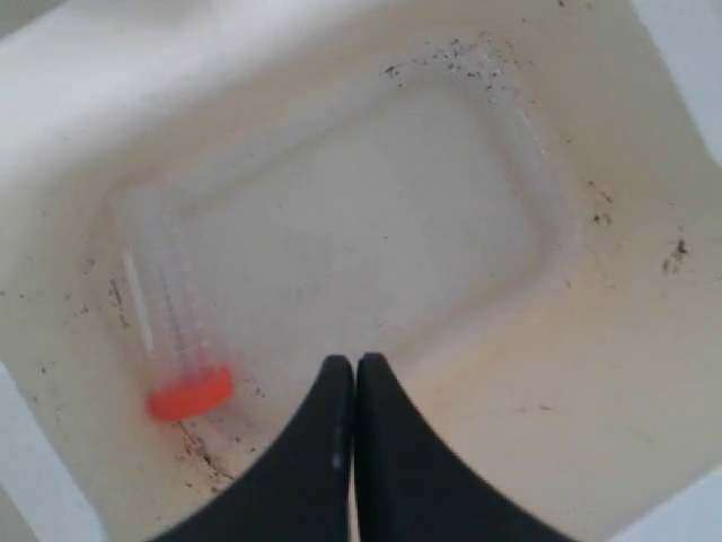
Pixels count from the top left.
**Question:** Could you estimate how far the spot at (276, 251) is from the camera?
**Answer:** Roughly 26.6 centimetres.

**Question:** Which is closer to where the photo was taken from, the spot at (123, 146) or the spot at (90, 220)?
**Answer:** The spot at (123, 146).

**Question:** Estimate the true distance between the spot at (90, 220) and the spot at (525, 238).
**Answer:** Roughly 20.5 centimetres.

**Question:** For this image, determine the depth of the spot at (457, 168).
**Answer:** Roughly 27.3 centimetres.

**Question:** What distance separates the spot at (187, 264) from the camera?
**Answer:** Roughly 26.2 centimetres.

**Question:** How far are the spot at (187, 264) and the spot at (275, 98) from each other?
**Answer:** Roughly 8.8 centimetres.

